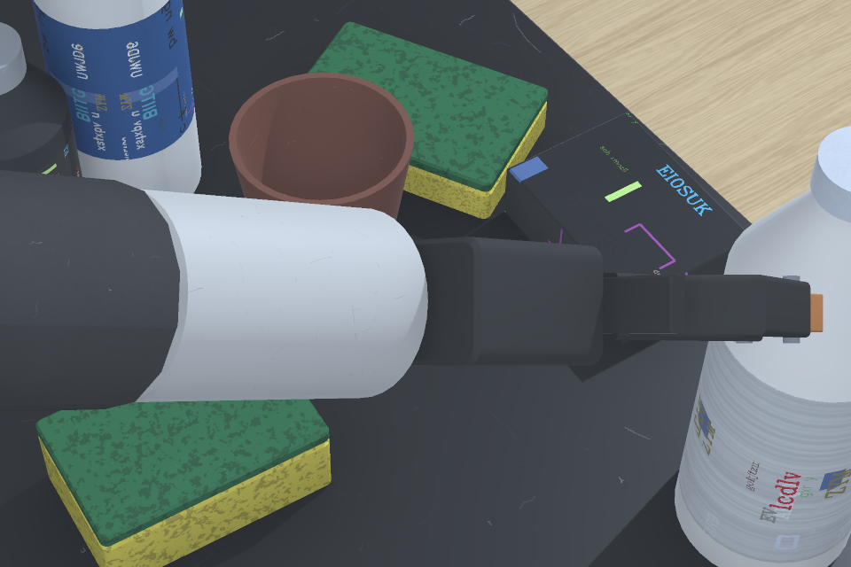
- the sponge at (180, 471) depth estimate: 669 mm
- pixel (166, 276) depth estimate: 365 mm
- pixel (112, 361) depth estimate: 360 mm
